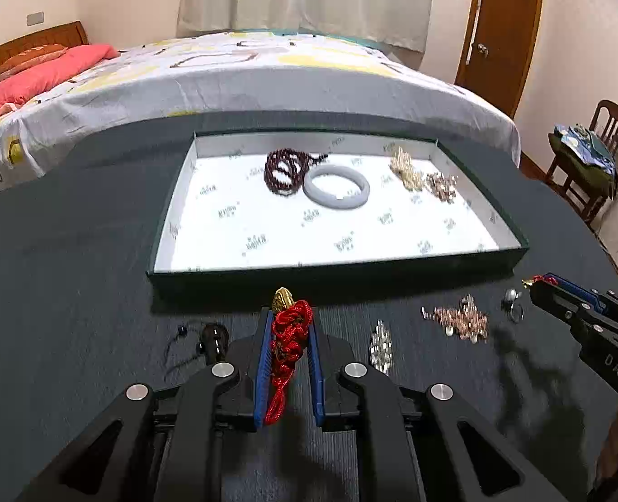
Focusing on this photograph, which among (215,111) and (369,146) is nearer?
(369,146)

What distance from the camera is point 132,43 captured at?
125.2 centimetres

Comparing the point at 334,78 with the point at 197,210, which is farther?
the point at 334,78

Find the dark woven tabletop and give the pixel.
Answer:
(42, 295)

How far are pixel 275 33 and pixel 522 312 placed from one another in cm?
188.8

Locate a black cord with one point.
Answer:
(211, 338)

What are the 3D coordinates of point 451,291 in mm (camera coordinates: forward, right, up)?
(212, 121, -34)

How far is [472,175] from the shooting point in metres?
0.292

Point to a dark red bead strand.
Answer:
[284,173]

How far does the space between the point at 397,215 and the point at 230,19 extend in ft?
6.074

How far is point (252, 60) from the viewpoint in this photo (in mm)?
512

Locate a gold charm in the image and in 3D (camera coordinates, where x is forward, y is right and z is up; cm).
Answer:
(288, 341), at (11.2, -0.8, -3.7)

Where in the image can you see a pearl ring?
(513, 302)

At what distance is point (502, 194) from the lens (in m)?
0.355

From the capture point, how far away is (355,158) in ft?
1.111

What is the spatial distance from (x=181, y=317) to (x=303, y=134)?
0.250 m

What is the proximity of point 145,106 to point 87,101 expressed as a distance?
0.170m

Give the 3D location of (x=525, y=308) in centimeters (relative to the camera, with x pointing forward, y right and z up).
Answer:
(20.6, 21.1, -5.5)

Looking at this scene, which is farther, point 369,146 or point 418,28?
point 418,28

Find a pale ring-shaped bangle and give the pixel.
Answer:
(338, 187)

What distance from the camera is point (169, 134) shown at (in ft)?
1.249

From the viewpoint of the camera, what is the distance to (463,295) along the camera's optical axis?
0.690ft

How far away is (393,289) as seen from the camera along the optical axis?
0.681 ft
